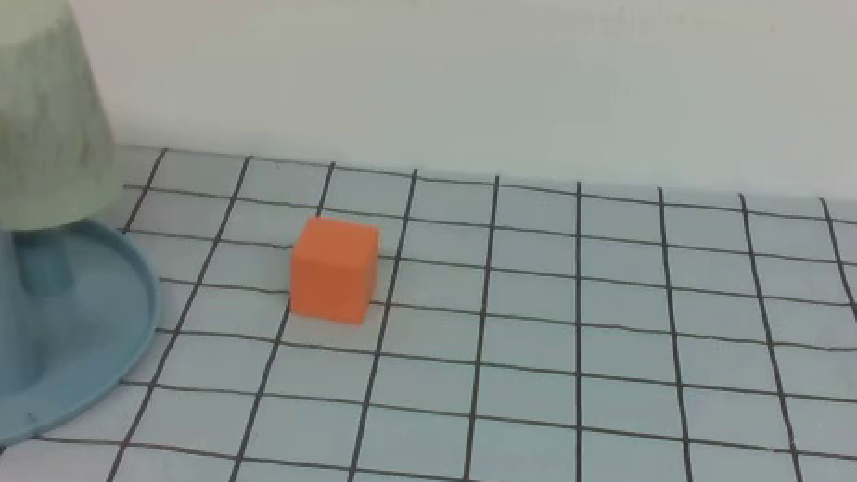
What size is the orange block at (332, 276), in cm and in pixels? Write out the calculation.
Real size ≈ 5.0 cm
Opposite edges: (326, 318), (340, 221)
Apparent size = √((340 − 326)² + (318 − 221)²) = 98 px
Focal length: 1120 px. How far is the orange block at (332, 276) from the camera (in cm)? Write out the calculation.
Distance = focal length × real size / apparent size = 1120 × 5.0 / 98 = 57.1 cm
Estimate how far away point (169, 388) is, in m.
0.512
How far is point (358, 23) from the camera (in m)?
0.618
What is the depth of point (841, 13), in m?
0.611
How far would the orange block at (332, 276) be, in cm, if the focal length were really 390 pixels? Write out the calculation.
Distance = focal length × real size / apparent size = 390 × 5.0 / 98 = 19.9 cm
